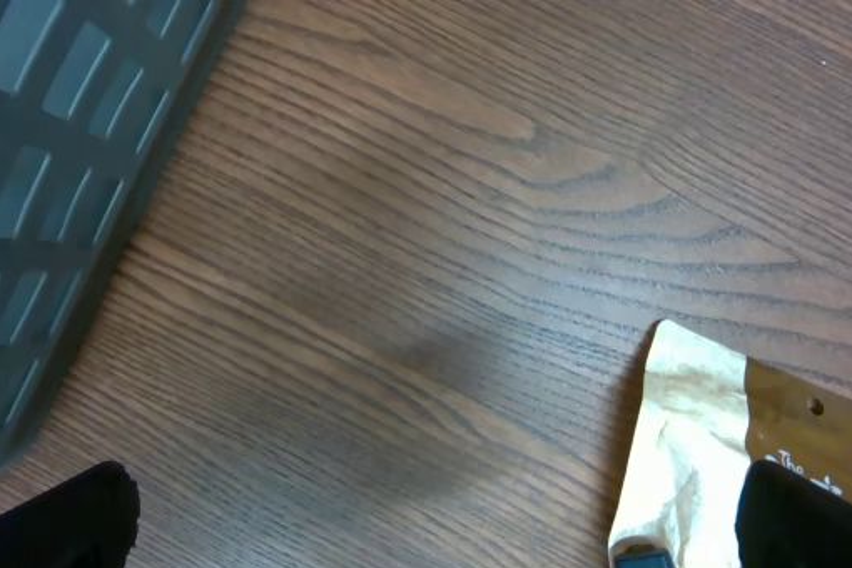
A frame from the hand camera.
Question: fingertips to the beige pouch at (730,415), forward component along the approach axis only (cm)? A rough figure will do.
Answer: 11 centimetres

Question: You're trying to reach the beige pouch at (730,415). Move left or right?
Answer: Right

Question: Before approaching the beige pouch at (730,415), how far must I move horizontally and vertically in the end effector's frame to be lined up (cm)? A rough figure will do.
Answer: Right: 13 centimetres and down: 7 centimetres

